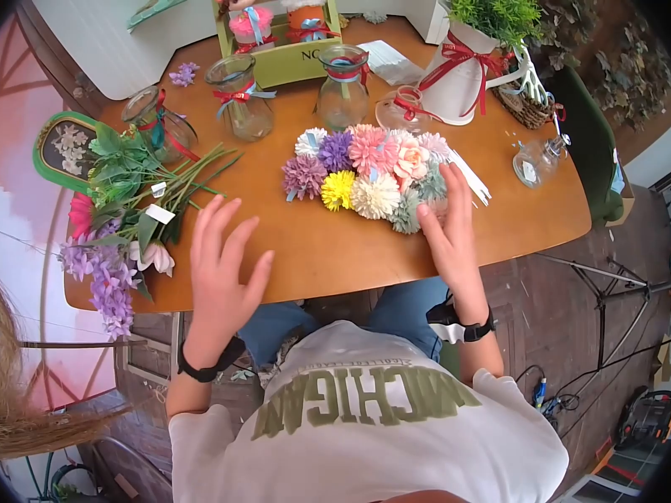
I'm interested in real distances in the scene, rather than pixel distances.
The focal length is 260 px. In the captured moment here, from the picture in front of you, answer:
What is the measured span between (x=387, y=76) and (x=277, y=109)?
0.775ft

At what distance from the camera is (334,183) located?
0.34 m

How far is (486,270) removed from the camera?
1.12 m

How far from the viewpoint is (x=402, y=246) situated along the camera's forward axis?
1.172ft

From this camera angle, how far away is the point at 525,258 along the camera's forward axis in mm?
1107

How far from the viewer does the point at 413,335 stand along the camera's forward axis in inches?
21.47

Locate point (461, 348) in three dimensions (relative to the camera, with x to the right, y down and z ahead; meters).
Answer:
(0.212, 0.163, 0.373)

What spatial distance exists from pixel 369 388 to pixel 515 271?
49.45 inches

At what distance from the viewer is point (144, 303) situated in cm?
31.2

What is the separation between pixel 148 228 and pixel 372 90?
1.490ft

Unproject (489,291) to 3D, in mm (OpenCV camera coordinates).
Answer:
(765, 199, 1106)

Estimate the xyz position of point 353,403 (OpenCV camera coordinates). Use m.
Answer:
(0.019, 0.152, 0.225)

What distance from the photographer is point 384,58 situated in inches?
17.10

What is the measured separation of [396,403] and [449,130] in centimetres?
45.2

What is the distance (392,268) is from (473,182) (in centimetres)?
20.7

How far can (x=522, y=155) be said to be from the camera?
0.38 m

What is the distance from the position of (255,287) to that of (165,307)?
0.20 meters

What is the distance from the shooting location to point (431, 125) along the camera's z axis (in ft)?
1.37

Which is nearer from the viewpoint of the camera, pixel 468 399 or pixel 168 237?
pixel 468 399

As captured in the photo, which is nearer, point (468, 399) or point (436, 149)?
point (468, 399)
